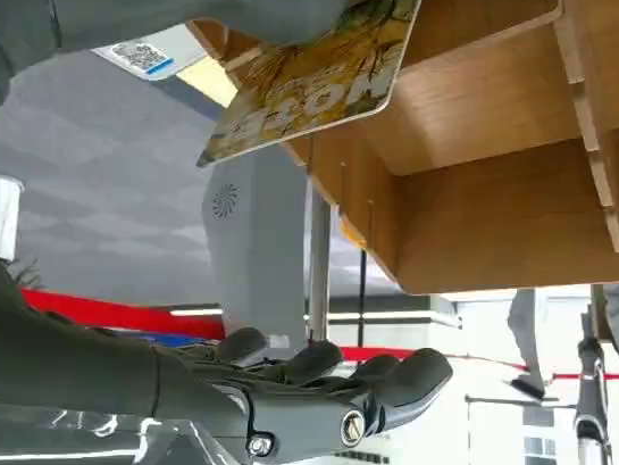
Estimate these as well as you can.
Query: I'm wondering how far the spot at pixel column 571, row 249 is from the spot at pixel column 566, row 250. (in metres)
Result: Close to 0.002 metres.
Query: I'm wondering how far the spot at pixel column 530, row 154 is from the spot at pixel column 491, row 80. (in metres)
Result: Close to 0.043 metres.
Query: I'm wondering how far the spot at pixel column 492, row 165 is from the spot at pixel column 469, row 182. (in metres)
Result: Close to 0.012 metres.
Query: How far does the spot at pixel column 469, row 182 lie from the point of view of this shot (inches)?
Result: I'd say 9.2 inches.
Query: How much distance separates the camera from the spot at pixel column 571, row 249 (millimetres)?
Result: The spot at pixel column 571, row 249 sits about 195 millimetres away.
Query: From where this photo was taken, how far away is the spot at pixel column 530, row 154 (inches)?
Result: Approximately 8.6 inches.
